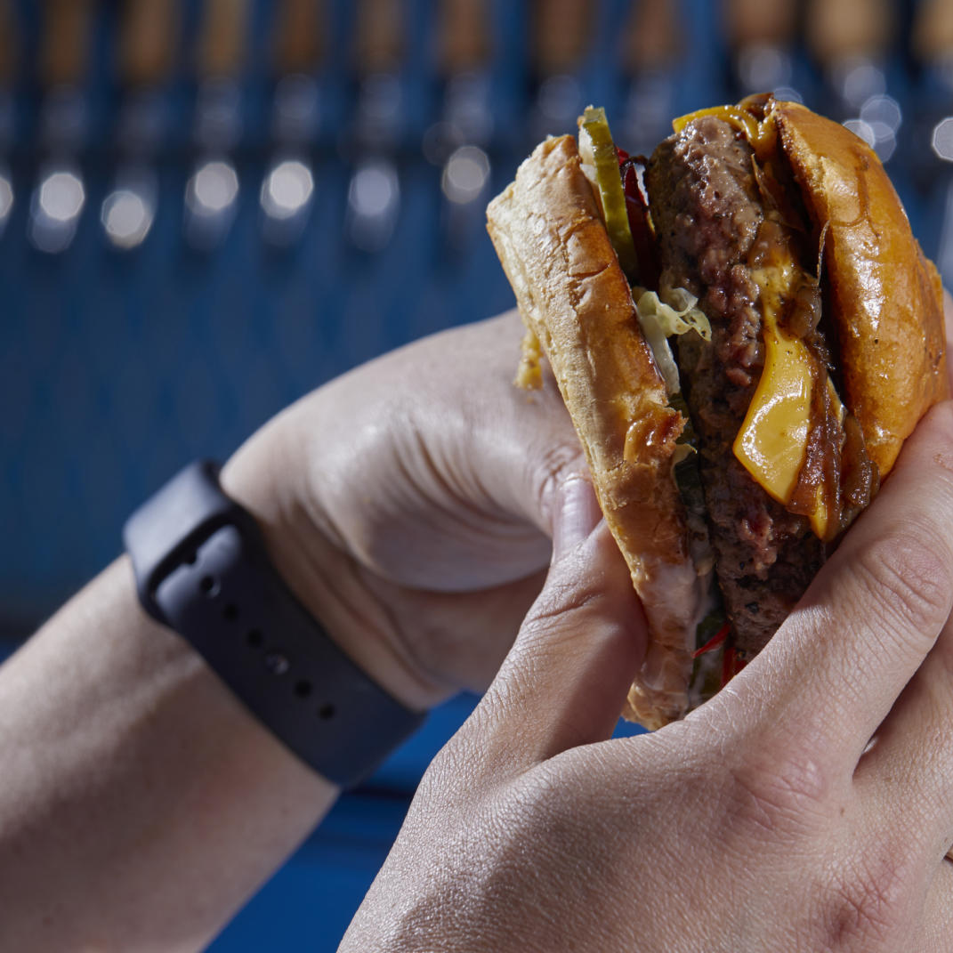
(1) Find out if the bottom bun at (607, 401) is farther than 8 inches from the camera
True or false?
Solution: True.
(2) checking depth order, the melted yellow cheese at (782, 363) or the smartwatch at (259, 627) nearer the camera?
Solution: The melted yellow cheese.
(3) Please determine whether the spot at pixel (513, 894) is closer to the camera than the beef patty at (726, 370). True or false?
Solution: True.
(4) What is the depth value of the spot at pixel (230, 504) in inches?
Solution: Approximately 17.7 inches.
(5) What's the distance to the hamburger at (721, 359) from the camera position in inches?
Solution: Approximately 14.0 inches.
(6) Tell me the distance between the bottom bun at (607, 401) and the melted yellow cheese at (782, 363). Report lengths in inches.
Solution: Approximately 1.1 inches.
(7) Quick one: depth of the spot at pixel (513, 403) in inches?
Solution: Approximately 16.1 inches.
